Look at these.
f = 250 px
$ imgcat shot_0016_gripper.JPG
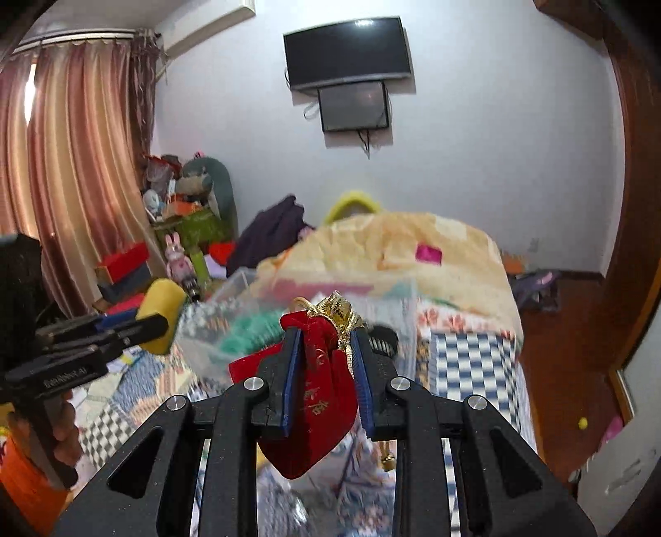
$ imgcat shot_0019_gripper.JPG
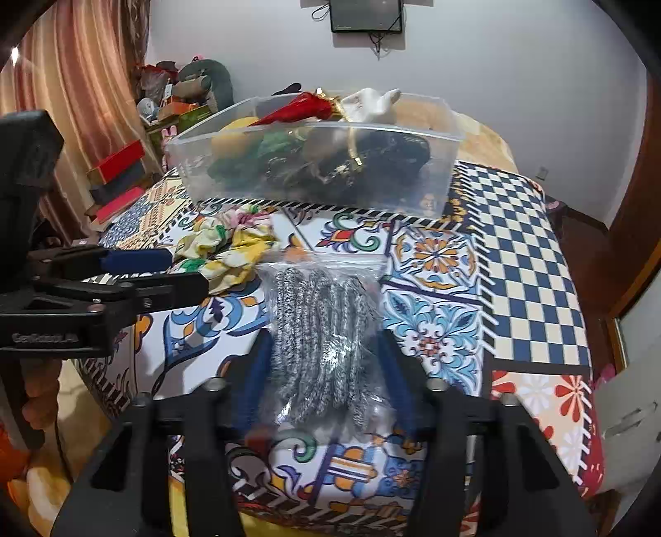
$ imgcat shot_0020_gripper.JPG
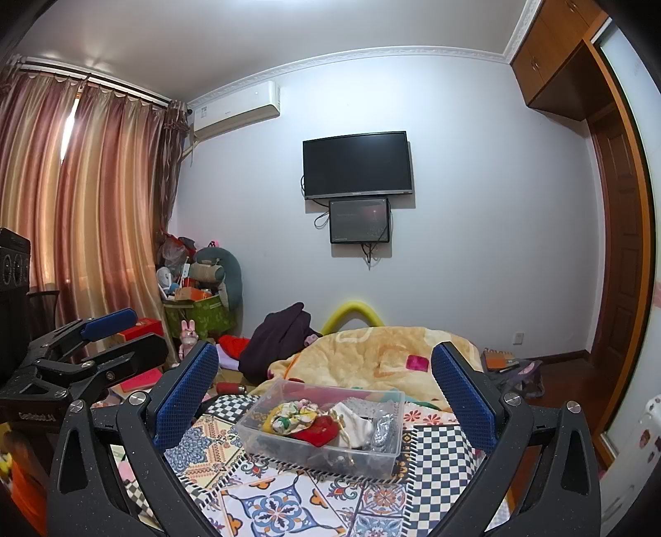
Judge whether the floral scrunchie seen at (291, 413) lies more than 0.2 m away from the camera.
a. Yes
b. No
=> a
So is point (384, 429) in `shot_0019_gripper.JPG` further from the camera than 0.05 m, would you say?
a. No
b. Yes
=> b
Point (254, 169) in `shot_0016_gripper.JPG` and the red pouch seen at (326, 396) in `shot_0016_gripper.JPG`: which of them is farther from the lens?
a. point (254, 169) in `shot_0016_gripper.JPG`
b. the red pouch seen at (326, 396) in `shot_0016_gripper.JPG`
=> a
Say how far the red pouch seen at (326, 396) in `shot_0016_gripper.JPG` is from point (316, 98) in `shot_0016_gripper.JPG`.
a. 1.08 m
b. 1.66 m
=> b
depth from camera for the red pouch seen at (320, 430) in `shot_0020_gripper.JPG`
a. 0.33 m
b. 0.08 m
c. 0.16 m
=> a
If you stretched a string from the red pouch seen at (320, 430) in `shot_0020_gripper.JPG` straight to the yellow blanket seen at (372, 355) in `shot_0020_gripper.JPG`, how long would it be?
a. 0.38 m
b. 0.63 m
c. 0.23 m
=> b
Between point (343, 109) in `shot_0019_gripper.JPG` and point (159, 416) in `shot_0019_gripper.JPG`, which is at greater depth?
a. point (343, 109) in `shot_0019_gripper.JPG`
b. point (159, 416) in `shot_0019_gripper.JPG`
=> a
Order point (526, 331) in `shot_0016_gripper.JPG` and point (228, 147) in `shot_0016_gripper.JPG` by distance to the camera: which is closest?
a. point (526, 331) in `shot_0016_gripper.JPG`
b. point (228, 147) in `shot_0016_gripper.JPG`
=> a
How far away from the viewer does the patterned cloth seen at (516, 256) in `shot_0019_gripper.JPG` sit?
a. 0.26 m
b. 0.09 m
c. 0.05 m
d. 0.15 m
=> d
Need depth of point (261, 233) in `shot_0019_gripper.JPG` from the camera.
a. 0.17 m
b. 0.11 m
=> a
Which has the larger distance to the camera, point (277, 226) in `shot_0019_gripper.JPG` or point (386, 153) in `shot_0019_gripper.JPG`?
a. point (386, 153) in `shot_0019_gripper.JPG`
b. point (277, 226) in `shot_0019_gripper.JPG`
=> b
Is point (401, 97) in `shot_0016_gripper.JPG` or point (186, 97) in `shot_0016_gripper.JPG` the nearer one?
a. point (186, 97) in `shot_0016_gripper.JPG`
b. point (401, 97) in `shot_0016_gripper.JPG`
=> b
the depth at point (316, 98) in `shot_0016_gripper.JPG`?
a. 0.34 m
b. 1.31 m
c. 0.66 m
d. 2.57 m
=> b
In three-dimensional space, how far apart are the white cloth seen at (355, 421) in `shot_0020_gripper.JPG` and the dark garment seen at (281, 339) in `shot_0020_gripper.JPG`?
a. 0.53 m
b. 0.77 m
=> b
